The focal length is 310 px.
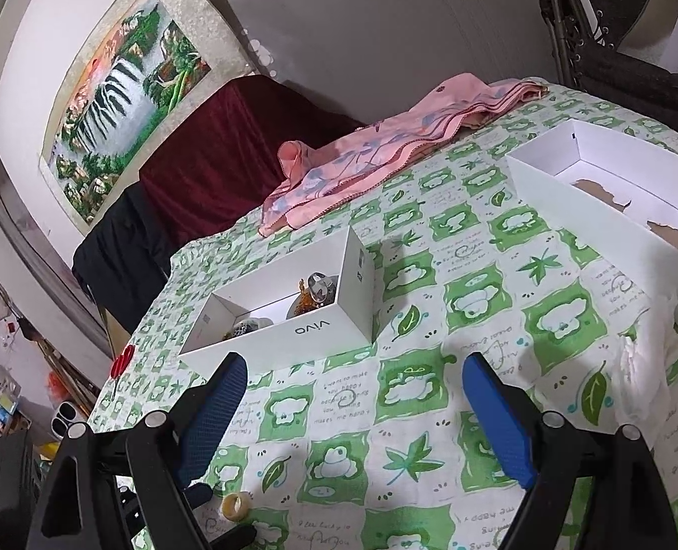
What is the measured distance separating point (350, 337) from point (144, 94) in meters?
0.976

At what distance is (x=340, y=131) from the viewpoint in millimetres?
720

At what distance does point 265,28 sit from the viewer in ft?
1.921

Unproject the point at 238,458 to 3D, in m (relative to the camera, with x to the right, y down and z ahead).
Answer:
(-0.075, 0.134, 0.187)

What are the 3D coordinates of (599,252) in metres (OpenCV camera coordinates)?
(0.164, -0.015, 0.143)

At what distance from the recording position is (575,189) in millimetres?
138

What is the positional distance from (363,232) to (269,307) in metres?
0.130

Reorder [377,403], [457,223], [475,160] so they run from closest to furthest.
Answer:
[377,403] < [457,223] < [475,160]

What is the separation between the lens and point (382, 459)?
0.454 ft

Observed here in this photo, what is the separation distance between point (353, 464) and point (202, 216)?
71.0 cm

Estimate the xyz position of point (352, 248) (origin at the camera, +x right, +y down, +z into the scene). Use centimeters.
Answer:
(1.1, -2.1, 24.0)

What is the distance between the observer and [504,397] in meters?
0.078

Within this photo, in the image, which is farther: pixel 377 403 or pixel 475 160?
pixel 475 160

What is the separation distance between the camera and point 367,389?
0.590ft

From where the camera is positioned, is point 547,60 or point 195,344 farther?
point 547,60

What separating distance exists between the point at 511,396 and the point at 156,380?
42.3cm

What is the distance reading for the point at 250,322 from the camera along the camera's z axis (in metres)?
0.305

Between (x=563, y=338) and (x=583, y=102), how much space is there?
376 millimetres

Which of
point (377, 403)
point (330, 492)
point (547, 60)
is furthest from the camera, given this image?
point (547, 60)

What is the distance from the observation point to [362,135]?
665 mm

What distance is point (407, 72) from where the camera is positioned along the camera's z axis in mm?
624

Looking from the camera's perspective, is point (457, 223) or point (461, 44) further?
point (461, 44)

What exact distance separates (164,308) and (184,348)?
36.9 cm
